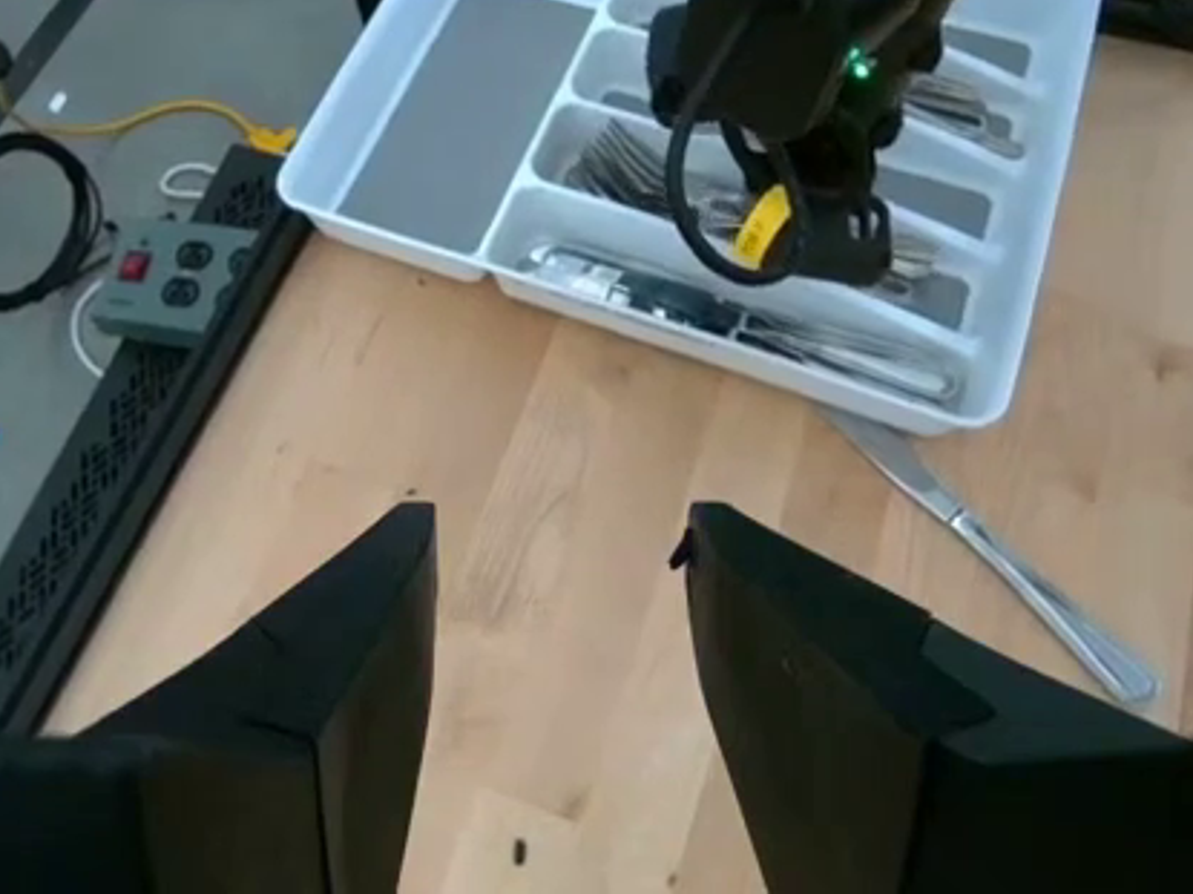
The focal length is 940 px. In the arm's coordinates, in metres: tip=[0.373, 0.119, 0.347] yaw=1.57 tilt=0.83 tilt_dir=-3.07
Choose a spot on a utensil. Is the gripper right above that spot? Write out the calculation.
Utensil: pixel (1102, 653)
Going straight down, the gripper lands at: (574, 784)
Gap right in the picture ~ 0.243 m
Gap up in the picture ~ 0.051 m
Picture right, in the arm's axes = (cos(yaw), sin(yaw)) = (cos(1.57), sin(1.57)) = (0.001, 1.000)
Picture up, in the arm's axes = (-sin(yaw), cos(yaw)) = (-1.000, 0.001)
Move = gap right * picture right + gap up * picture up = 0.243 * (0.001, 1.000) + 0.051 * (-1.000, 0.001) = (-0.051, 0.243) m
Target = tip + move = (0.373, 0.119) + (-0.051, 0.243) = (0.322, 0.362) m
Distance to move = sqrt((-0.051)**2 + 0.243**2) = 0.248 m
Lined up (within 0.02 m)? 0.248 >= 0.02, so no
